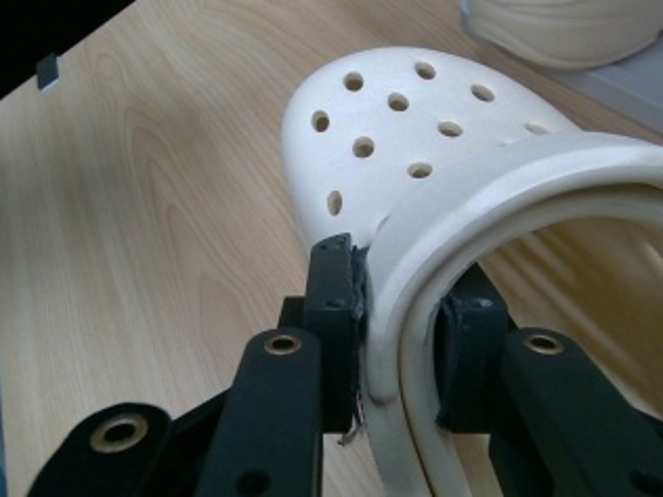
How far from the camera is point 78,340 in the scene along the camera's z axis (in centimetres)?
24.4

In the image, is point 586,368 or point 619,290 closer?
point 586,368

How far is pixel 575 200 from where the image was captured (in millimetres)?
78

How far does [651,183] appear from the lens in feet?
0.245

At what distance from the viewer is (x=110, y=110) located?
0.343 metres

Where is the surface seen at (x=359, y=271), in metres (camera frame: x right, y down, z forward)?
(0.006, 0.005, 0.091)

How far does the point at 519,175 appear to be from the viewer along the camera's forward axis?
0.075 metres

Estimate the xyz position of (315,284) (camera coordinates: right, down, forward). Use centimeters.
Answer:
(-0.3, 0.7, 8.4)

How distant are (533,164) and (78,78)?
416mm

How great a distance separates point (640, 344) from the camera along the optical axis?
132 mm

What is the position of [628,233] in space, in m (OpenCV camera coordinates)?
(0.073, -0.004, 0.109)

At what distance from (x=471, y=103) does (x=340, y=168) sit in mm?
42

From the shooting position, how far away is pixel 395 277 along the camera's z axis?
0.079 metres

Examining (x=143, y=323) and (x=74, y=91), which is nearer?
(x=143, y=323)

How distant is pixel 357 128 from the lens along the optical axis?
0.425ft

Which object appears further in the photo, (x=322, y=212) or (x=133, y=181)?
(x=133, y=181)

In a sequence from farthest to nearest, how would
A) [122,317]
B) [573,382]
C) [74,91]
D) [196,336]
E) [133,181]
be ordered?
[74,91]
[133,181]
[122,317]
[196,336]
[573,382]

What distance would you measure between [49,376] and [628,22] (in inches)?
12.24

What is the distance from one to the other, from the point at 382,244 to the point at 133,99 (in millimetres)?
314

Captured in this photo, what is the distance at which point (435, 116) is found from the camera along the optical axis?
0.124 m

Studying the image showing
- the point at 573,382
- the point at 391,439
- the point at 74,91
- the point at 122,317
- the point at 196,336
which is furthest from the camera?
the point at 74,91

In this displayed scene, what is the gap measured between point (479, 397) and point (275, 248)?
0.158m

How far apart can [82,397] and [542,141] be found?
23.3cm
